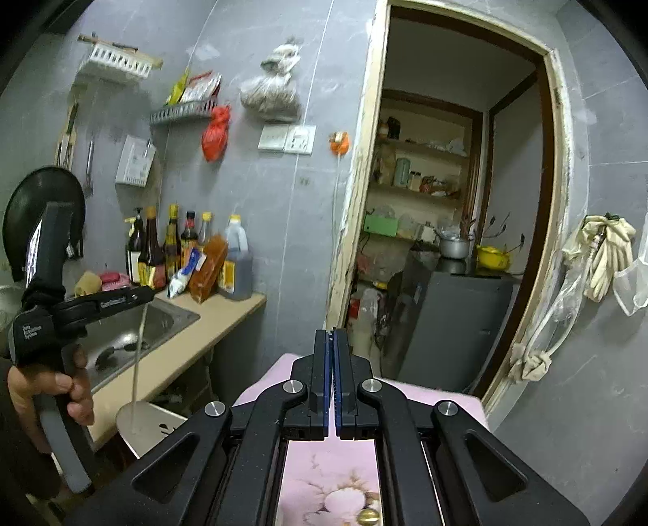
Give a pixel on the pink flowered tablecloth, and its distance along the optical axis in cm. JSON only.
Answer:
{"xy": [330, 478], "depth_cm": 25.5}

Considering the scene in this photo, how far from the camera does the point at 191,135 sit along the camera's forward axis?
71.2 centimetres

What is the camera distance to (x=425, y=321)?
1078 mm

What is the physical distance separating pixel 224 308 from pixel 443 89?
7.066ft

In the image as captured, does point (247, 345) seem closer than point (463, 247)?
Yes

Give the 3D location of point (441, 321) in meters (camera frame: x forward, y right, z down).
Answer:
(1.068, 0.542, 0.228)

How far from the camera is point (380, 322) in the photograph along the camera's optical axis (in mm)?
1719

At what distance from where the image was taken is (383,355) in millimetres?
1676

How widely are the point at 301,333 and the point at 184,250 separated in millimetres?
491

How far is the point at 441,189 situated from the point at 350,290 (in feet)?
4.76

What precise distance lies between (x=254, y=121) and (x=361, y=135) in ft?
1.12

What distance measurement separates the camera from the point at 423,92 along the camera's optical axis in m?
1.49

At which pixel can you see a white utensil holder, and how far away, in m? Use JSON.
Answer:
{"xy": [135, 162], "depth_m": 0.576}

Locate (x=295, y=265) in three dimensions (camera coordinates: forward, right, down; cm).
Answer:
(75.5, -9.3, -2.3)

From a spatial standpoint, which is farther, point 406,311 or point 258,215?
point 406,311

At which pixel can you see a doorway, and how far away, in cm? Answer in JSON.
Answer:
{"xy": [446, 243], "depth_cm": 129.5}

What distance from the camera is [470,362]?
1.12 metres

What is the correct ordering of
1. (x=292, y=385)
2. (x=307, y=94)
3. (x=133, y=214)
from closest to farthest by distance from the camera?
1. (x=292, y=385)
2. (x=307, y=94)
3. (x=133, y=214)

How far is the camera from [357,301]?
163.7 cm

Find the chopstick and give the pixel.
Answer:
[138,356]

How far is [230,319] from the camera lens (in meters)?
0.62
